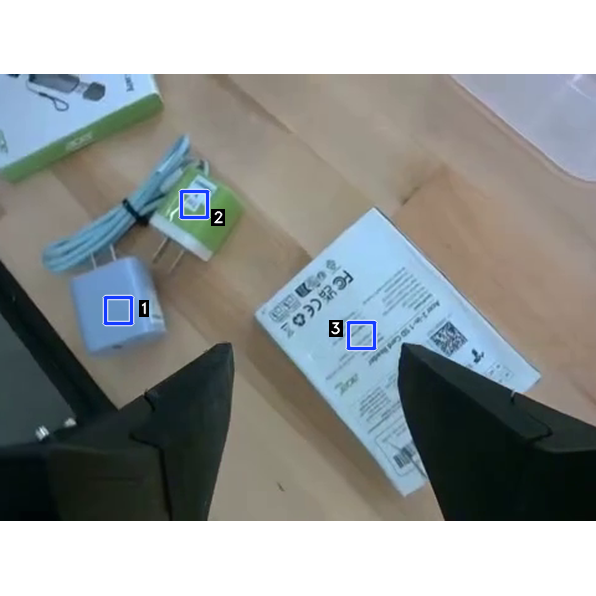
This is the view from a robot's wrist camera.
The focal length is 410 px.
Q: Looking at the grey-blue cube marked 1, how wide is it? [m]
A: 0.042 m.
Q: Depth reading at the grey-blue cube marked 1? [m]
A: 0.212 m.
